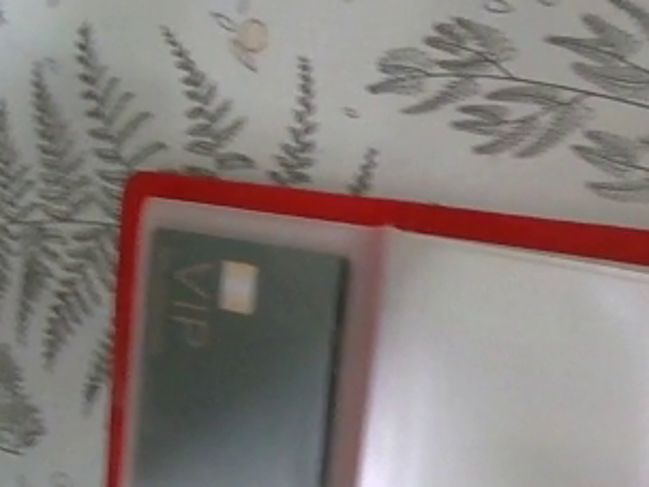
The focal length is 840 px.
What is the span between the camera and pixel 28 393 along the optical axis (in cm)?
24.8

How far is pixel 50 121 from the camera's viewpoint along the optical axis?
0.244 m

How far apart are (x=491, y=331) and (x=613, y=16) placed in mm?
65

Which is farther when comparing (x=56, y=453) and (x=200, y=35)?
(x=56, y=453)

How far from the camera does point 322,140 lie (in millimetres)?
193

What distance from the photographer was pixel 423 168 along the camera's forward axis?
17.8 cm

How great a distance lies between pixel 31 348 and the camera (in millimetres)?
248

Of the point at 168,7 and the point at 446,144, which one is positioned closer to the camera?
the point at 446,144

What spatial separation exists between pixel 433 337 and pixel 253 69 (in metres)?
0.078

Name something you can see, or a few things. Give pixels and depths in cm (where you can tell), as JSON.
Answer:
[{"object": "grey card", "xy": [234, 412], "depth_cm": 19.6}, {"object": "pale clear sleeve", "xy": [519, 481]}]

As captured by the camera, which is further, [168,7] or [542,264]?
[168,7]

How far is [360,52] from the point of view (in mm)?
188

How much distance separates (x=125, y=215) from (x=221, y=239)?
0.037 m

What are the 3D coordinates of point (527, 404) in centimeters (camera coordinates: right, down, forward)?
(4.0, 3.2, 16.0)

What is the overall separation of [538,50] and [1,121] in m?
0.161

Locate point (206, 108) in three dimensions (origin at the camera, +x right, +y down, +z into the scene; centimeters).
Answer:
(-2.7, -3.2, 21.3)

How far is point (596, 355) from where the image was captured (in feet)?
0.494

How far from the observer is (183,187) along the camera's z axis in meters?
0.213
